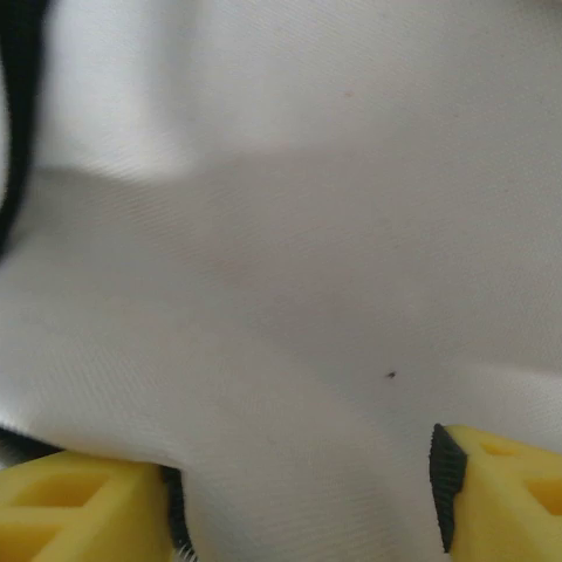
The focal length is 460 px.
to point at the student bag at (286,234) how must the gripper move in left right and up down

Left: 0.6 centimeters, up: 3.4 centimeters

How far forward along the tool axis does the student bag at (286,234) sit relative to the gripper's fingertips?

Approx. 3.2 centimeters

